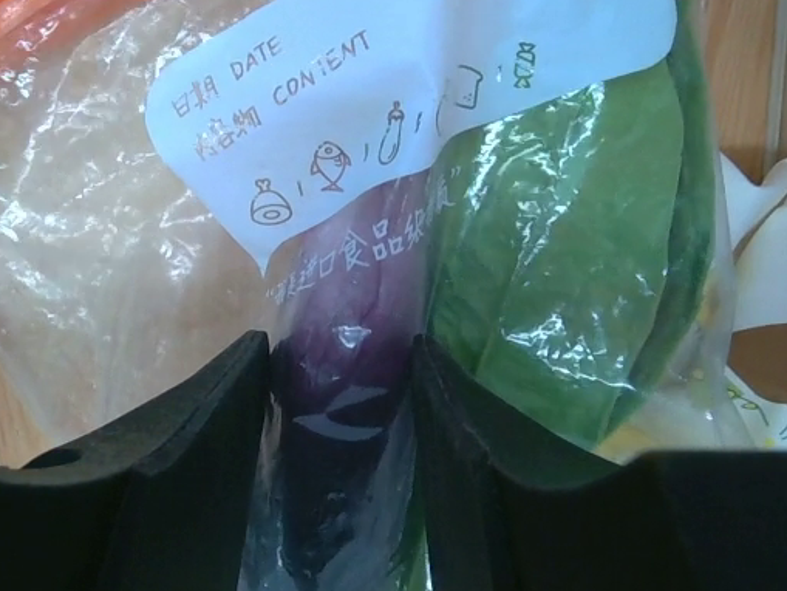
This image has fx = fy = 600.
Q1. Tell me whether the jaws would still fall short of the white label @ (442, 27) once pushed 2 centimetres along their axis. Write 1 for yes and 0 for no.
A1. 1

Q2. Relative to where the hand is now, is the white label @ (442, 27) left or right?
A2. right

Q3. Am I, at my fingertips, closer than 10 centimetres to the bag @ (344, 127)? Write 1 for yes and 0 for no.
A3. 1

